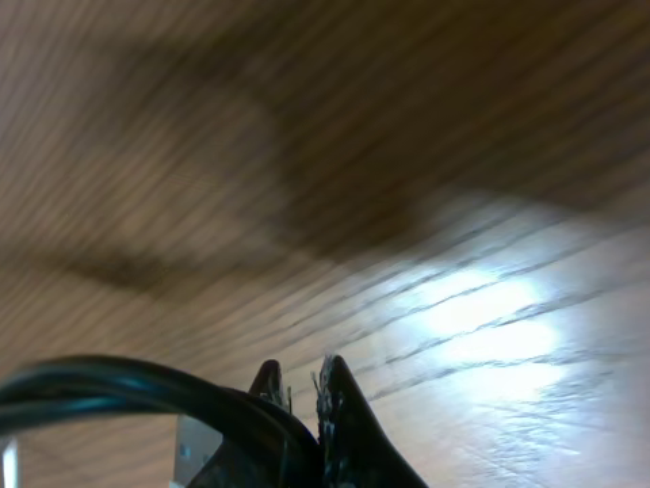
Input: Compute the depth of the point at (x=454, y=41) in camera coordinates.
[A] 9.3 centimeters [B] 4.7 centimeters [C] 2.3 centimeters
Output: [A]
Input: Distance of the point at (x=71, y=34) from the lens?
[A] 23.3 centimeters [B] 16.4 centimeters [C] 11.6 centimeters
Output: [C]
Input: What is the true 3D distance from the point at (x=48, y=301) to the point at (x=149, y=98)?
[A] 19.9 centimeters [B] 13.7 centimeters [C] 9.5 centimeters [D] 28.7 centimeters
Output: [C]
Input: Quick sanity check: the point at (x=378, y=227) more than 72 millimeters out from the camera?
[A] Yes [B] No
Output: [A]
